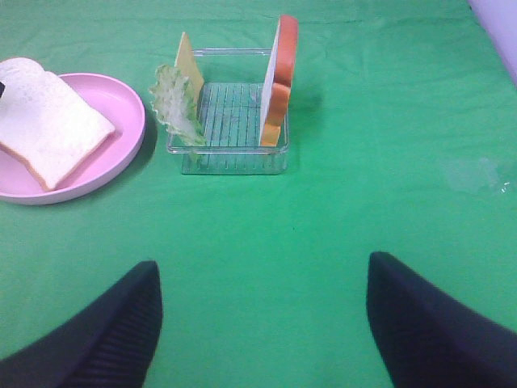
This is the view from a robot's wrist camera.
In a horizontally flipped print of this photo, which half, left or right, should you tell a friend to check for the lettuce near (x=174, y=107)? Right
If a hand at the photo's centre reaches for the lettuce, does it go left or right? Left
